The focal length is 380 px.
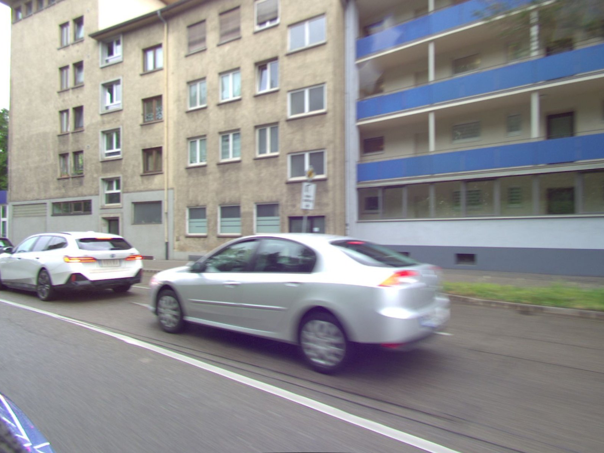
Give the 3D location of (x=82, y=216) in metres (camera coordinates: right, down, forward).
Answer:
(-13.60, -0.61, 23.63)

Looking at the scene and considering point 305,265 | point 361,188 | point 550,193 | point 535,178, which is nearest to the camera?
point 305,265

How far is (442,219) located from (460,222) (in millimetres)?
671

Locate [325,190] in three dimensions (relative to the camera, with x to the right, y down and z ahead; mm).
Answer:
(955, -1409, 15328)

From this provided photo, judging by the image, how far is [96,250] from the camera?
8.33 m

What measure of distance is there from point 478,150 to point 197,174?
13.0 metres

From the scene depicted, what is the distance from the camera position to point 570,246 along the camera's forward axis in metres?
11.5

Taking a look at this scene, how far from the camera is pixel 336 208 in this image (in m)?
15.4

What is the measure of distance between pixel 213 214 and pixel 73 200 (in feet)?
37.5

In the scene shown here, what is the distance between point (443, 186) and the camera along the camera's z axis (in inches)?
597

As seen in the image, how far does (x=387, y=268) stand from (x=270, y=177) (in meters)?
13.5

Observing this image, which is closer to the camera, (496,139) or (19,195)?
(496,139)

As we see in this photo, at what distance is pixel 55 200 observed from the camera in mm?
24944

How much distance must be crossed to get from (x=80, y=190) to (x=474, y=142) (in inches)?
887

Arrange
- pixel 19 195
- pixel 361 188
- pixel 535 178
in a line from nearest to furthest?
pixel 535 178 < pixel 361 188 < pixel 19 195

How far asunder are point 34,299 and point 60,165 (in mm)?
19829

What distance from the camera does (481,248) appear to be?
13.0 meters

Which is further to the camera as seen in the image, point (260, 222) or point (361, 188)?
point (260, 222)

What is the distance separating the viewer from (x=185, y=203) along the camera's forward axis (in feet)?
64.1

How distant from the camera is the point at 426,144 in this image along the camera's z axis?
15829 millimetres

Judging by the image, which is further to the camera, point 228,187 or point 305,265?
point 228,187

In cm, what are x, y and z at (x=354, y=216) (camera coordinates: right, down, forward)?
(223, -40, 1604)

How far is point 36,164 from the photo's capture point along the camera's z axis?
85.6 ft
